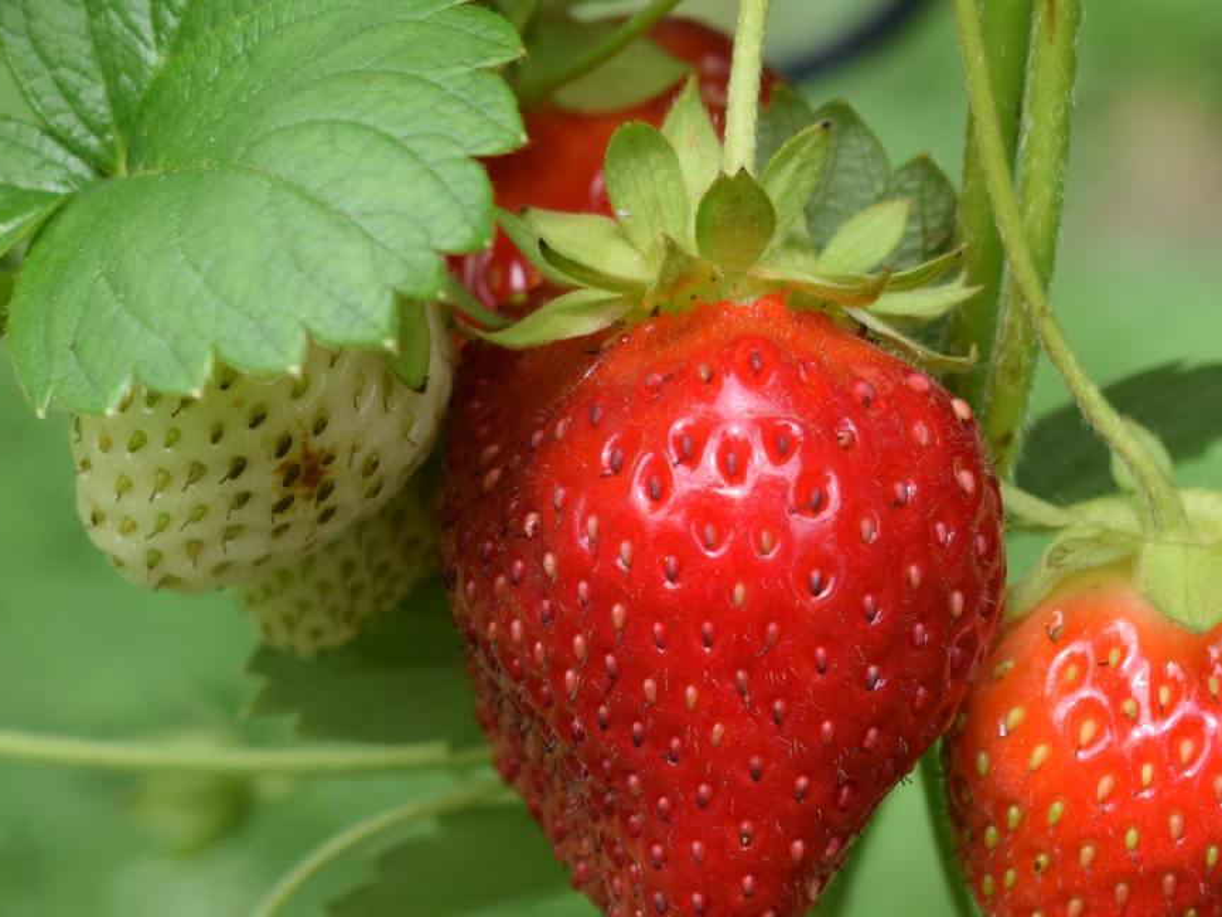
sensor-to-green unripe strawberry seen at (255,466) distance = 237 mm
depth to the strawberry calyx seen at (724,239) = 229 mm
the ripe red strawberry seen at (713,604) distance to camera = 227 mm
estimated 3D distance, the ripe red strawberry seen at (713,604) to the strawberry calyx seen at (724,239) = 21 mm
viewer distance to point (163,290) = 221 mm
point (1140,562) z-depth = 238 mm
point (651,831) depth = 234 mm
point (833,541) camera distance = 225 mm
